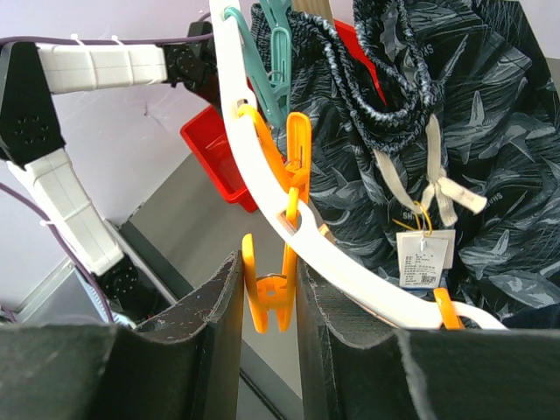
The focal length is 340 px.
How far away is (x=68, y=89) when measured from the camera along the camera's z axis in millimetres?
427

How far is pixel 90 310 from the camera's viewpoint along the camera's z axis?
69.9 centimetres

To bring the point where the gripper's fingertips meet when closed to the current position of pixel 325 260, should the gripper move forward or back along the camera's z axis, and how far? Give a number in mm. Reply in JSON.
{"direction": "back", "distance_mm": 38}

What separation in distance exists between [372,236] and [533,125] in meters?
0.187

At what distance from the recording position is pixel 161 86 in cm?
80.0

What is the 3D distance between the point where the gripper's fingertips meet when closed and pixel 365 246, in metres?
0.290

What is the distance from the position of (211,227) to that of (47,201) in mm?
302

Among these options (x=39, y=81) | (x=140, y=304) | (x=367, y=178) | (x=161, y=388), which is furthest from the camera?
(x=140, y=304)

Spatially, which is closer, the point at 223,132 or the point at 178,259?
the point at 178,259

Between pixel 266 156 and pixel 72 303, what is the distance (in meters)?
0.768

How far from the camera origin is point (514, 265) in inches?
14.37

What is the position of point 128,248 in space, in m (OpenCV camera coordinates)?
(-0.331, 0.079, 0.745)

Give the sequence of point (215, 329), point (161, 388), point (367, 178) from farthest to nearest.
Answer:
point (367, 178)
point (215, 329)
point (161, 388)

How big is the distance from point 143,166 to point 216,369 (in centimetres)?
86.0

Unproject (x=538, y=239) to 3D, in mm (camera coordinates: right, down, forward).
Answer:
(267, 27, 350)

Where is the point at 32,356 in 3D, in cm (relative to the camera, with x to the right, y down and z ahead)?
(-2.4, 1.4, 3.2)

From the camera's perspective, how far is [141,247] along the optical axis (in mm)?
743

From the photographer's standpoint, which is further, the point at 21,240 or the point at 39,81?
the point at 21,240

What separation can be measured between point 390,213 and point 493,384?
13.42 inches

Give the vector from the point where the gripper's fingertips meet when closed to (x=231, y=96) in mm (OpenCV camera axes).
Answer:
(-18, -72, 3)

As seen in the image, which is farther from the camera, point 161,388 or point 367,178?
point 367,178

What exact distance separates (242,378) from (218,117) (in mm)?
551

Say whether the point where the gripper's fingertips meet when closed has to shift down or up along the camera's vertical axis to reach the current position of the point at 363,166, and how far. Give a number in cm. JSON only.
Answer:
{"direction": "up", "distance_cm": 6.4}

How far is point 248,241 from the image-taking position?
139 millimetres

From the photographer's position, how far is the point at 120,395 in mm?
35

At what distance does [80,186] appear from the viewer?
0.475m

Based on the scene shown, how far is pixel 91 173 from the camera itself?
0.774 meters
